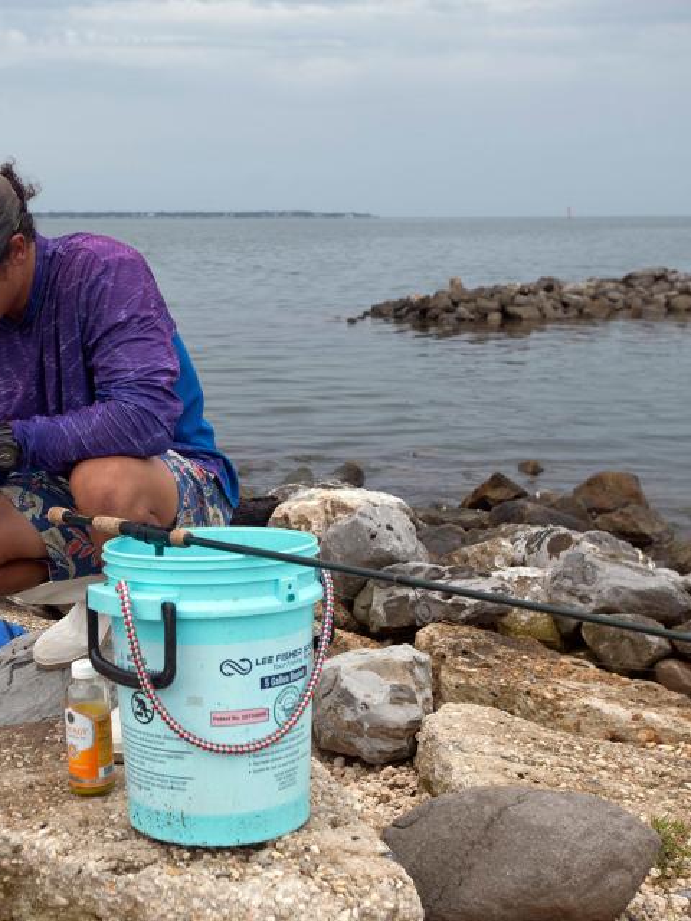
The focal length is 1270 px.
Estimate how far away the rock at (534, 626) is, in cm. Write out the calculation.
Edges: (498, 622), (564, 641)
Physical span: about 30.1 cm
Apparent span = sqrt((564 - 498)^2 + (641 - 622)^2) = 69 px
Depth = focal length * physical span / apparent span = 1270 * 30.1 / 69 = 554.0 cm
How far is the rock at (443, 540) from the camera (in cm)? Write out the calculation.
Edges: (419, 538), (467, 538)
Physical span: about 31.4 cm
Apparent span = 467 - 419 = 48 px
Depth = focal length * physical span / apparent span = 1270 * 31.4 / 48 = 830.8 cm
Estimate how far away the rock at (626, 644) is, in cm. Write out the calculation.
Edges: (585, 645), (672, 645)
Physical span: about 36.4 cm
Apparent span = 672 - 585 = 87 px
Depth = focal length * physical span / apparent span = 1270 * 36.4 / 87 = 531.4 cm
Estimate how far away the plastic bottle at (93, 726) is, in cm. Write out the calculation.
Edges: (86, 658), (93, 795)
Physical span: about 34.8 cm
Apparent span = sqrt((93 - 86)^2 + (795 - 658)^2) = 137 px
Depth = focal length * physical span / apparent span = 1270 * 34.8 / 137 = 322.6 cm
